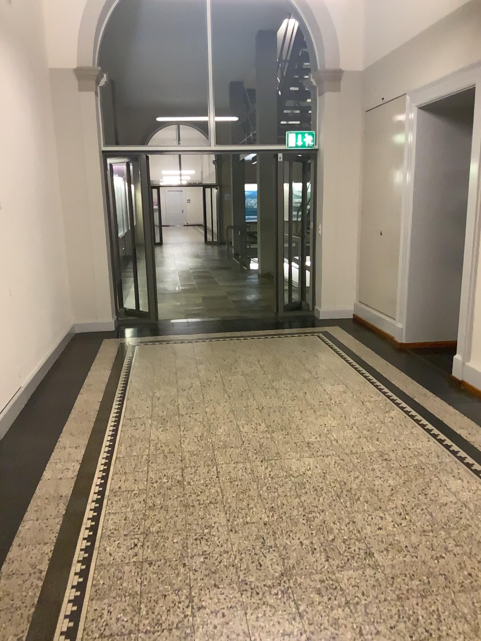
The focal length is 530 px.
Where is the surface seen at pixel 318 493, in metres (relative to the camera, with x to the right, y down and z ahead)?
(0.42, 0.95, 2.82)

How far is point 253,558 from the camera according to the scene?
232cm

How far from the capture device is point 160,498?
110 inches

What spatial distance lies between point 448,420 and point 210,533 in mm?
1994

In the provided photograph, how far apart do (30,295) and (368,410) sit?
9.46 ft

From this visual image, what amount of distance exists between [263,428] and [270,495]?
85cm

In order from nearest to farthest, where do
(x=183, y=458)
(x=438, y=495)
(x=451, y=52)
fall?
(x=438, y=495), (x=183, y=458), (x=451, y=52)

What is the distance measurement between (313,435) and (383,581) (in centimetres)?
137

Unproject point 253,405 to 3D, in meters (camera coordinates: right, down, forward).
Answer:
(0.10, 0.70, 4.04)

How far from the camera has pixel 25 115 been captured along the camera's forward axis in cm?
443

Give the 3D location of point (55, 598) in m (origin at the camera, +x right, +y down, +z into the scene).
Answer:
(-0.73, 1.13, 2.11)

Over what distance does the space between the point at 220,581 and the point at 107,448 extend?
1.42 meters

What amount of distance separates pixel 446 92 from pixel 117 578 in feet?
14.4

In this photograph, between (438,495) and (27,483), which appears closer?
(438,495)

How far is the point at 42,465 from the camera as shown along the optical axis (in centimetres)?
315

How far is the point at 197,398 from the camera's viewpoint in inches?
165

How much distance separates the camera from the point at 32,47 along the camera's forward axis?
4.79m

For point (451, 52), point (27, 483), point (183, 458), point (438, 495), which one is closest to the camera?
point (438, 495)

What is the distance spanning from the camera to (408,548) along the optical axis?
2.36 metres

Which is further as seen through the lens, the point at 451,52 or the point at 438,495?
the point at 451,52

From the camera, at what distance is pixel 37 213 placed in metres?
4.74

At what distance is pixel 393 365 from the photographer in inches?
195
